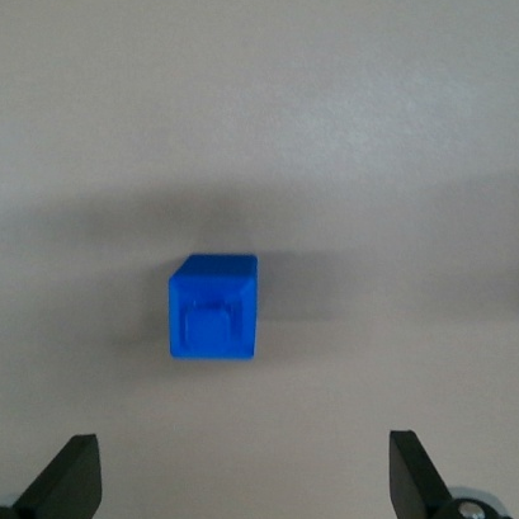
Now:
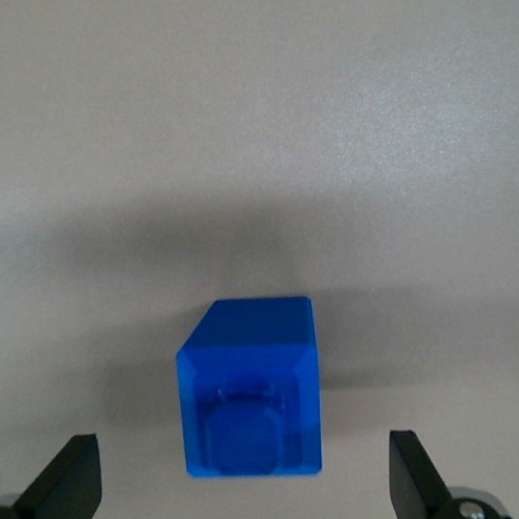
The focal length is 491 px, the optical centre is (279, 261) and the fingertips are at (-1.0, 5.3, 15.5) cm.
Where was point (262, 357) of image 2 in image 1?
[222, 283]
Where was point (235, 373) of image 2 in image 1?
[204, 292]
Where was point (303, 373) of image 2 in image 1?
[246, 294]
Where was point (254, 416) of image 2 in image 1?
[214, 316]
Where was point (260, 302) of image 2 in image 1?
[222, 257]
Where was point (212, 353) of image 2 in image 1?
[191, 279]
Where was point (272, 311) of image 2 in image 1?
[230, 262]
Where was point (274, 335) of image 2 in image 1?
[230, 272]
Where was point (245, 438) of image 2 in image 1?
[208, 329]
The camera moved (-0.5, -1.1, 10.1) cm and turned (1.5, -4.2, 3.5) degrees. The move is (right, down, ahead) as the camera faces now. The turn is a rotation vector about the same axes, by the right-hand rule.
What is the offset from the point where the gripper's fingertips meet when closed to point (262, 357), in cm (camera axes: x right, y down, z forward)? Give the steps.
Same point in image 1: (222, 283)
Lens distortion: small
With the camera's turn undone = (222, 283) rotated by (-1.5, 4.2, -3.5) degrees = (260, 298)
Shift in y = 298 − 357 = -59 px
Pixels from centre = 298 − 261 = 37 px
Depth = (focal length × move down − pixels from centre × move ahead) ÷ shift = (491 × (-1.1) − 37 × 10.1) ÷ (-59) = (-540.1 − 373.7) ÷ (-59) = -913.8 ÷ (-59) = 15.5 cm
Right of the camera = (x − centre x) × depth ÷ focal length = (262 − 279) × 15.5 ÷ 491 = -0.5 cm
Down from the camera = (y − centre y) × depth ÷ focal length = (357 − 261) × 15.5 ÷ 491 = 3.0 cm
Offset = (right, down, depth) − fingertips = (-0.5, 3.0, 15.5) − (-1.0, 5.3, 15.5) = (0.5, -2.3, 0.0) cm
Between the fingers? no
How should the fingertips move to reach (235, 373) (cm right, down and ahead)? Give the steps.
Same point in image 1: (204, 292)
Lens distortion: small
With the camera's turn undone = (204, 292) rotated by (-1.5, 4.2, -3.5) degrees = (243, 308)
Shift in y = 308 − 373 = -65 px
Pixels from centre = 308 − 261 = 47 px
Depth = (focal length × move down − pixels from centre × move ahead) ÷ shift = (491 × (-1.1) − 47 × 10.1) ÷ (-65) = (-540.1 − 474.7) ÷ (-65) = -1014.8 ÷ (-65) = 15.6 cm
Right of the camera = (x − centre x) × depth ÷ focal length = (235 − 279) × 15.6 ÷ 491 = -1.4 cm
Down from the camera = (y − centre y) × depth ÷ focal length = (373 − 261) × 15.6 ÷ 491 = 3.6 cm
Offset = (right, down, depth) − fingertips = (-1.4, 3.6, 15.6) − (-1.0, 5.3, 15.5) = (-0.4, -1.7, 0.1) cm
Between the fingers? maybe
